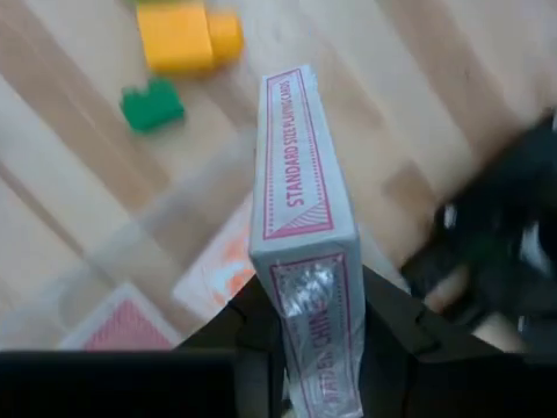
To push the yellow block seen at (186,34) aside, should the gripper travel along the left or right part of the frame? Left
Tapping the small green block seen at (153,107) on its left edge sends it which way, away from the centre or toward the centre of the image? Toward the centre
